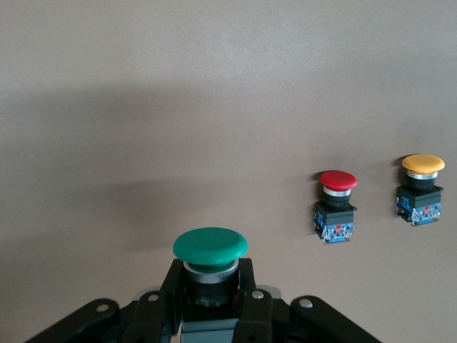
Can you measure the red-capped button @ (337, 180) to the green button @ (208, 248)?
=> 20.2 centimeters.
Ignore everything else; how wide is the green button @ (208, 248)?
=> 3.7 centimeters.
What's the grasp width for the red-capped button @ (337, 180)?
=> 3.7 centimeters.
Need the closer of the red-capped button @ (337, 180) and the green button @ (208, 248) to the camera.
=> The green button.
